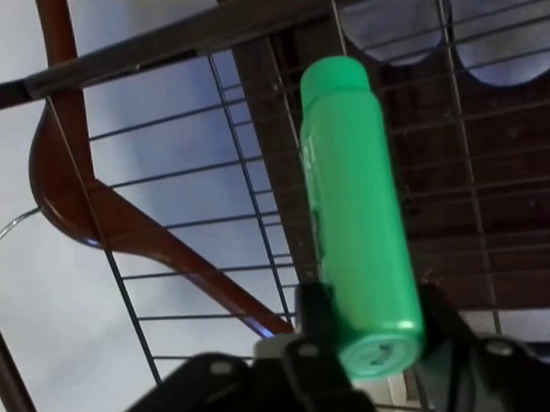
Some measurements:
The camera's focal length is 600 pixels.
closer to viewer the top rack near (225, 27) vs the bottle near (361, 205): bottle
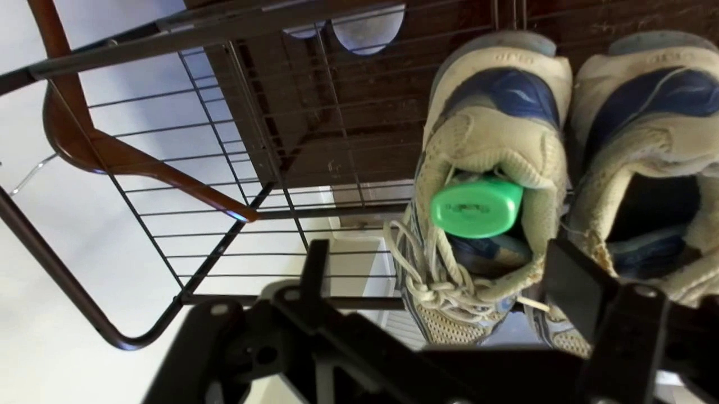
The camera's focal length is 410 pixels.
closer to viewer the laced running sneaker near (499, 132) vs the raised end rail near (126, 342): laced running sneaker
